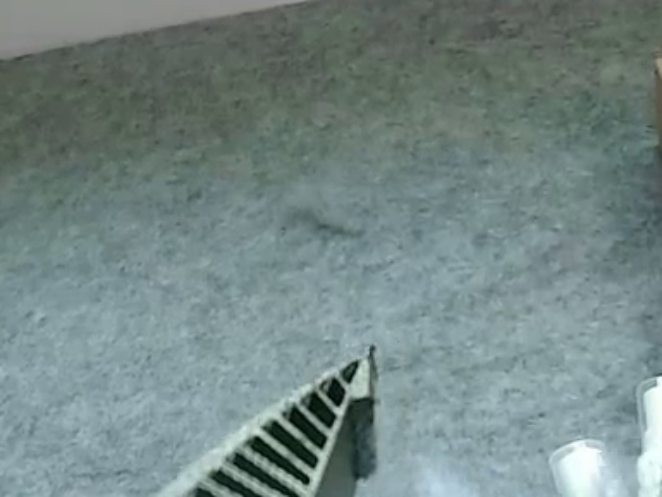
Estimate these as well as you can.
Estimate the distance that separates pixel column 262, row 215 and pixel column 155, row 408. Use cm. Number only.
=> 9.6
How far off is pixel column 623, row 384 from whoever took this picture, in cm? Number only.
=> 24.1
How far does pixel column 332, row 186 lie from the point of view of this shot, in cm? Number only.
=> 34.2
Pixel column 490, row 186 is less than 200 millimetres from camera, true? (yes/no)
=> no
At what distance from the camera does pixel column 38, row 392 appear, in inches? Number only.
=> 12.1
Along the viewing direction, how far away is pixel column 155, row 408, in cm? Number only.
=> 28.8
